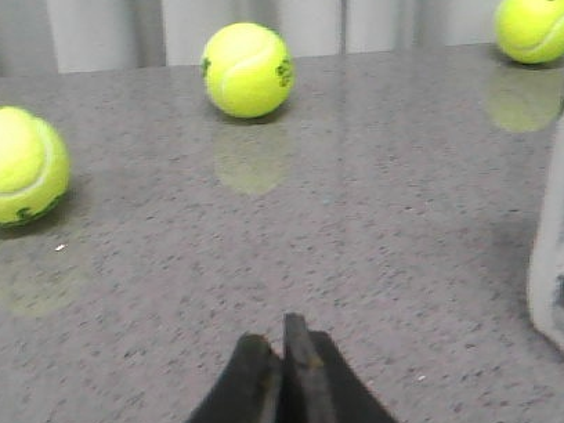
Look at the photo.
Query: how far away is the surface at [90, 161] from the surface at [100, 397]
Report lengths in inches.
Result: 8.6 in
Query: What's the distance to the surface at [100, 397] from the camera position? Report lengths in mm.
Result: 277 mm
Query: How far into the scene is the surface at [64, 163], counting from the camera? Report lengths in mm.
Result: 380 mm
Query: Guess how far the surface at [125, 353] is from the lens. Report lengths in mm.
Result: 299 mm
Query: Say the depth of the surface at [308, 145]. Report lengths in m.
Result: 0.468 m
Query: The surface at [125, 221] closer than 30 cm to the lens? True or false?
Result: False
